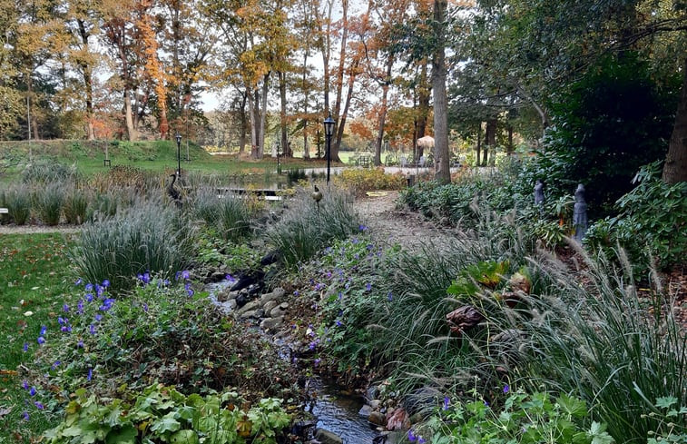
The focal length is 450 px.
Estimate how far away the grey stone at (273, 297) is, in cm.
465.6
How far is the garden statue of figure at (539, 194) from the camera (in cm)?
555.5
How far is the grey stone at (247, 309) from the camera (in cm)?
461.7
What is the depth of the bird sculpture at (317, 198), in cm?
575.2
